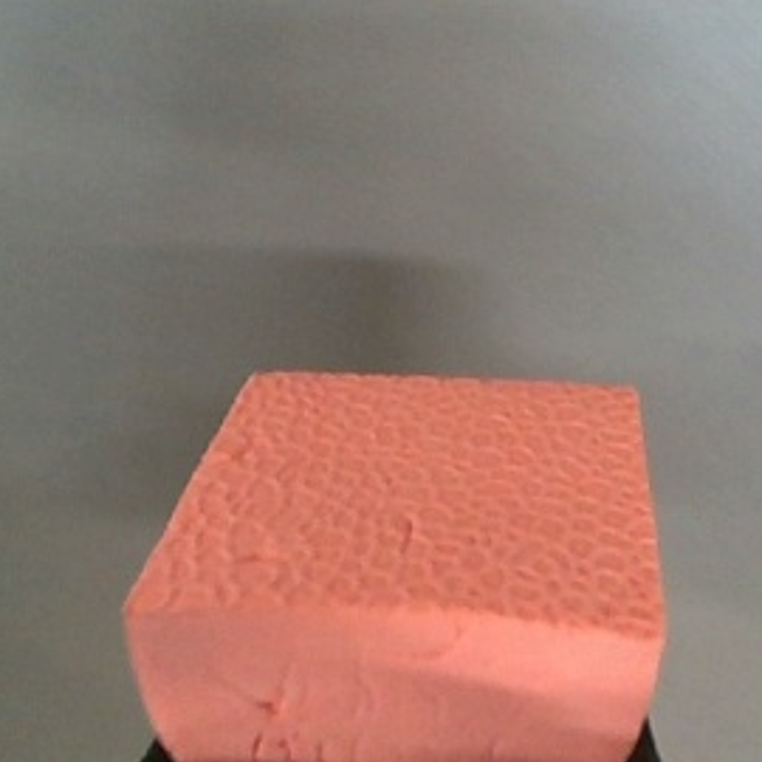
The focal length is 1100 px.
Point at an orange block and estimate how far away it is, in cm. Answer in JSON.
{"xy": [396, 602], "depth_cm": 12.2}
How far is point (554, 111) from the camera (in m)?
0.252
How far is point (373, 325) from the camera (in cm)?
26.9
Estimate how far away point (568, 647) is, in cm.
12.1
